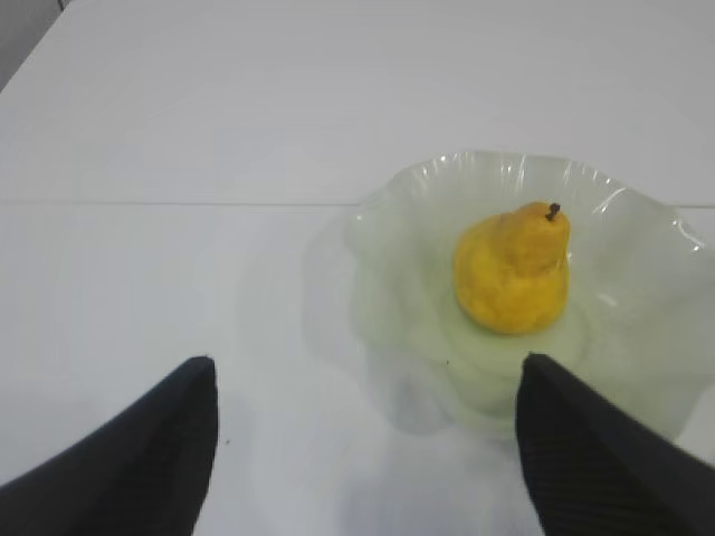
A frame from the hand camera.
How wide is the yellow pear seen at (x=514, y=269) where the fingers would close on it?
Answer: 6.8 cm.
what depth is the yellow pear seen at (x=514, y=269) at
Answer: 30.5 cm.
